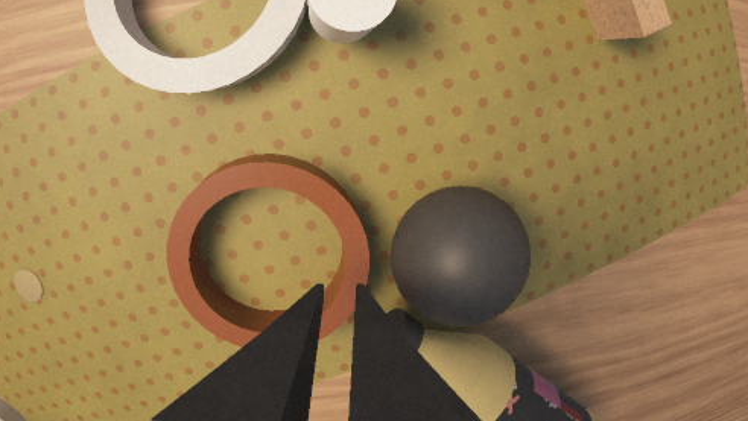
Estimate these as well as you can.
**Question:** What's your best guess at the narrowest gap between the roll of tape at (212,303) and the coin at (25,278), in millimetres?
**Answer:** About 98 mm.

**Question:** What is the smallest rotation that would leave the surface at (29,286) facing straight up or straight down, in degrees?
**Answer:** About 0 degrees.

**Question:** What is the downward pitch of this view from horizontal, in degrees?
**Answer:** About 72 degrees.

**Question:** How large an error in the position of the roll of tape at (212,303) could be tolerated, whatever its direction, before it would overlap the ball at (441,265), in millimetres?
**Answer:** About 10 mm.

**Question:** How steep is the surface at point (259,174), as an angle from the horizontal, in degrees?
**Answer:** About 0 degrees.

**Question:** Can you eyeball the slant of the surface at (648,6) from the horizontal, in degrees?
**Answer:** About 0 degrees.

